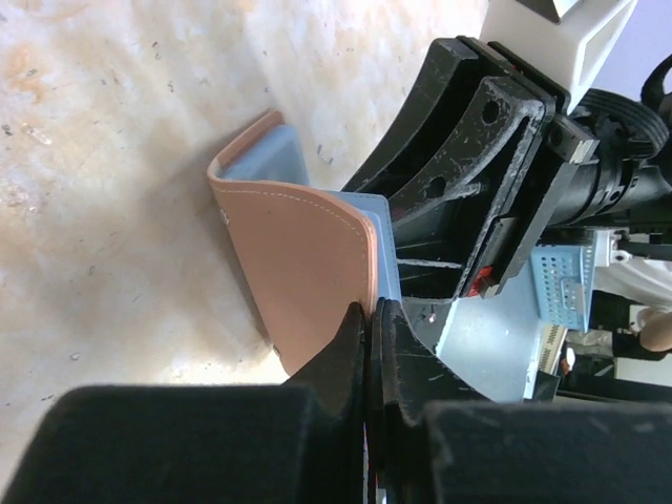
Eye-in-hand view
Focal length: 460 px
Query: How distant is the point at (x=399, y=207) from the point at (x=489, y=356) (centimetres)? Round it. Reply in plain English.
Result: 46 centimetres
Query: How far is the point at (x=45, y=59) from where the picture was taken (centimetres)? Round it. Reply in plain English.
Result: I'd say 15 centimetres.
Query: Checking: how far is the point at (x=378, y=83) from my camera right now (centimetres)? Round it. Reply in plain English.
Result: Depth: 32 centimetres.
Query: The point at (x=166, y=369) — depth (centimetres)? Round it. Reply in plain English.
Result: The point at (x=166, y=369) sits about 19 centimetres away.
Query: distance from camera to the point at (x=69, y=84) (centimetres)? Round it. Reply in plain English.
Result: It's roughly 15 centimetres from the lens.
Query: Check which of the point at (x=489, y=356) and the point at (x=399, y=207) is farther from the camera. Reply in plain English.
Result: I'd go with the point at (x=489, y=356).
